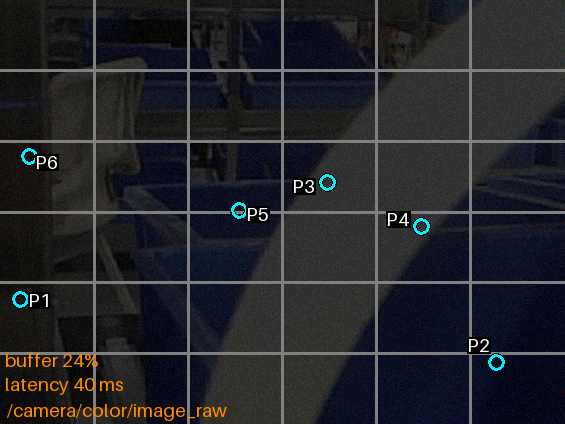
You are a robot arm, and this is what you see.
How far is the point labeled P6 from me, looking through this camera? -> approx. 11.4 inches
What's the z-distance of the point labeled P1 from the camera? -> approx. 11.9 inches
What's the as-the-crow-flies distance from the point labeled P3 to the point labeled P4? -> approx. 0.4 inches
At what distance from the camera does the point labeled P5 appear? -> approx. 44.9 inches
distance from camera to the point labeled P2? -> approx. 30.4 inches
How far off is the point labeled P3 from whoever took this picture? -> approx. 4.0 inches
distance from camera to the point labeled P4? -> approx. 3.7 inches
